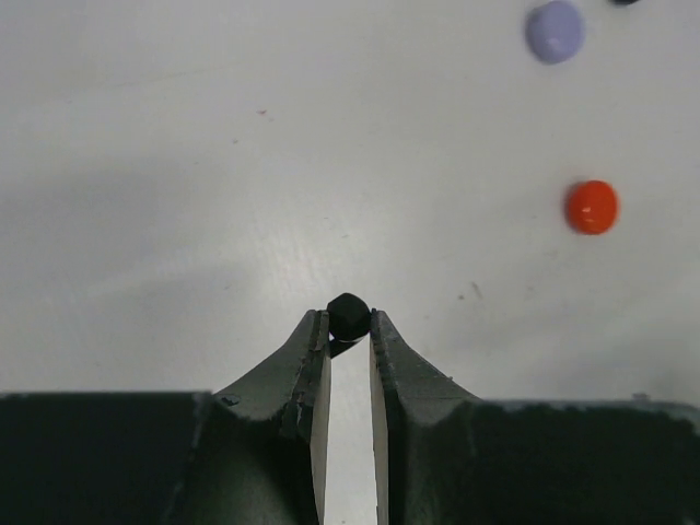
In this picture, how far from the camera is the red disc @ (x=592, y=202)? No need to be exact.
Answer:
37 cm or so.
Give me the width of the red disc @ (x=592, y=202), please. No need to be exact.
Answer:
5 cm
